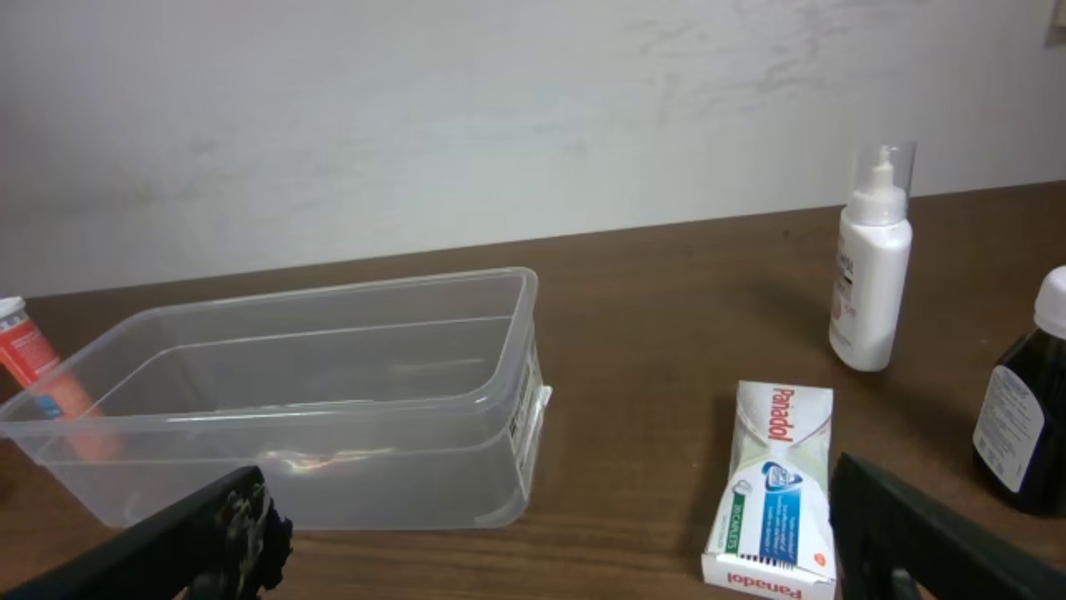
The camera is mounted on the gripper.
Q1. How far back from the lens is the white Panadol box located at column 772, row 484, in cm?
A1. 24.7 centimeters

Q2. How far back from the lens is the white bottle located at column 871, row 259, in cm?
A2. 30.5 centimeters

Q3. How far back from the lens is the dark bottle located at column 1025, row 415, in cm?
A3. 23.1 centimeters

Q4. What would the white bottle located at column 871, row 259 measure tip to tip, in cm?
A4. 13.9 centimeters

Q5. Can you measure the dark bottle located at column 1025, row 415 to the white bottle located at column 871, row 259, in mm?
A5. 105 millimeters

